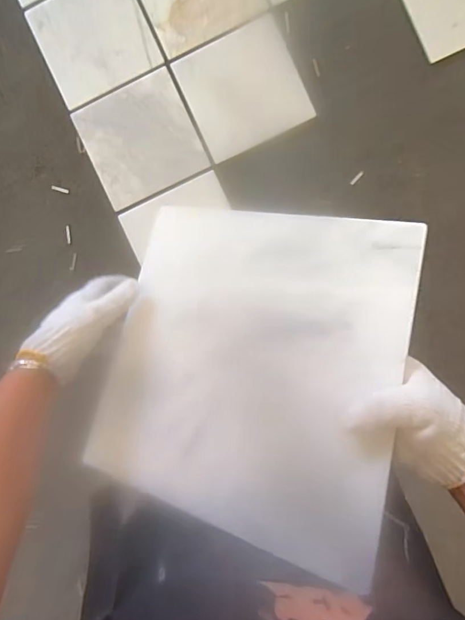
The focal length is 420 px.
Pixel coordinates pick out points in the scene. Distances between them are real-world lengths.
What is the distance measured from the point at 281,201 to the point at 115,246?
18.87 inches

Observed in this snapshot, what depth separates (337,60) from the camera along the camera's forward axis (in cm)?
107.0

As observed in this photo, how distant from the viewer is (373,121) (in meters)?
1.141

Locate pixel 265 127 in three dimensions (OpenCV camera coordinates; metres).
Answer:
(0.088, -0.494, 1.093)

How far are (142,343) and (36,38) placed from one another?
1.055 m

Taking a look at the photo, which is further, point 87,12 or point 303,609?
point 87,12

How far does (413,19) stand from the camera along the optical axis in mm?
1045

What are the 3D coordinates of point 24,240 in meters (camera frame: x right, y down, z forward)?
(-0.577, -0.198, 1.164)

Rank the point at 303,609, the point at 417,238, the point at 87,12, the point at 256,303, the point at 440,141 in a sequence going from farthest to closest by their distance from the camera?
the point at 440,141
the point at 87,12
the point at 256,303
the point at 417,238
the point at 303,609

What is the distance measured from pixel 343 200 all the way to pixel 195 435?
3.146 ft

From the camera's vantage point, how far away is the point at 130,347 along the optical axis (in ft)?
1.578

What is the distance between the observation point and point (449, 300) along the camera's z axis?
4.566 feet

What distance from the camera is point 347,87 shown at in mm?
1100

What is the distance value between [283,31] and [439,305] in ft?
3.158

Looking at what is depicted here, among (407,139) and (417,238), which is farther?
(407,139)

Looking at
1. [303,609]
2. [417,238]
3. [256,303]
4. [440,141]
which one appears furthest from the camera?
[440,141]

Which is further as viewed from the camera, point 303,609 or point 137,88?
point 137,88

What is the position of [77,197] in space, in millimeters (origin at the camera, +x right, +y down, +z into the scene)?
(-431, -315, 1147)

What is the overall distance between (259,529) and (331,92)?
1080mm

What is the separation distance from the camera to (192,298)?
18.61 inches

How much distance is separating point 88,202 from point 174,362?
2.784ft

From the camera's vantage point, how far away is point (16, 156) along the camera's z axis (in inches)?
44.67

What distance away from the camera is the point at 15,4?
1.052 metres
